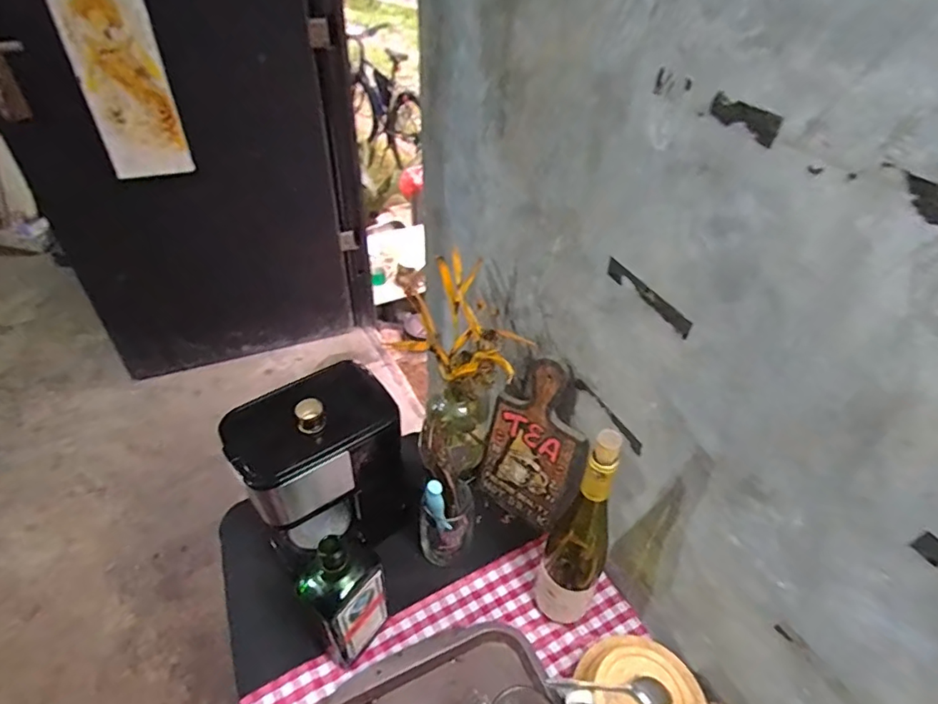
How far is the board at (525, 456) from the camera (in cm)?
77.1
